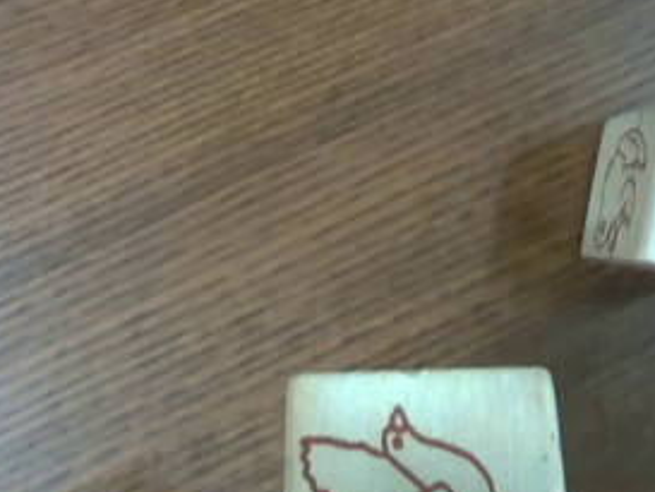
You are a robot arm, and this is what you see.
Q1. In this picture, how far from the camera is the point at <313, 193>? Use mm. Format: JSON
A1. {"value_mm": 161}

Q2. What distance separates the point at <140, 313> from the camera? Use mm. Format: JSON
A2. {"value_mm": 160}

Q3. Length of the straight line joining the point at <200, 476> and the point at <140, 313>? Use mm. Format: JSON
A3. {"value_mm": 35}

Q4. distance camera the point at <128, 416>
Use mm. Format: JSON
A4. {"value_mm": 161}

